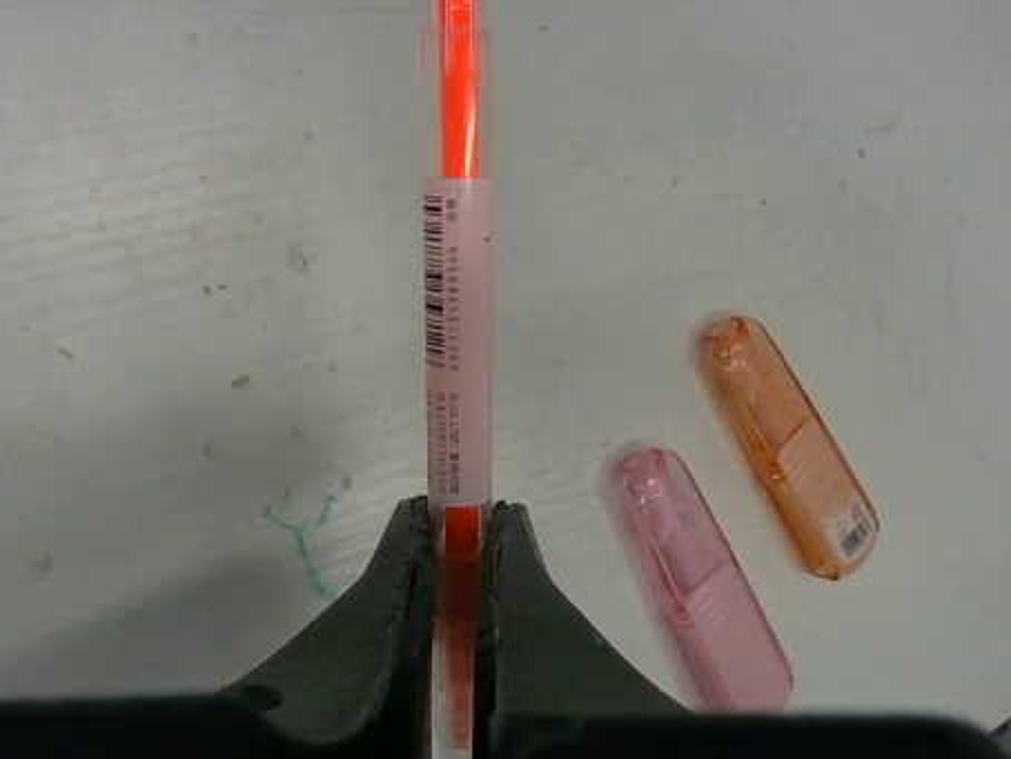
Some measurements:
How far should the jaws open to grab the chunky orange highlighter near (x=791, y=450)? 2.4 centimetres
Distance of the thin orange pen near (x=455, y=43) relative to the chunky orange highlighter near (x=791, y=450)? 16.7 centimetres
